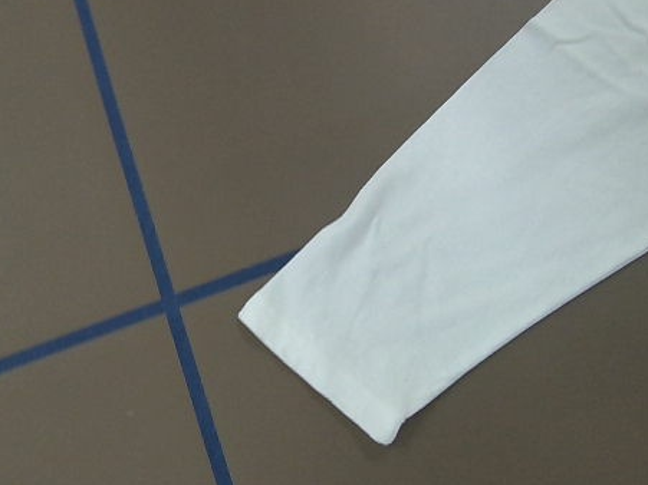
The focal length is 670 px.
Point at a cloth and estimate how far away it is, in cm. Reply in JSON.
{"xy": [615, 122], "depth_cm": 47.2}
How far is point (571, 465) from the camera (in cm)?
42.3
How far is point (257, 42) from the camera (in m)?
0.500
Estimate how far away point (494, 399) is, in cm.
43.5
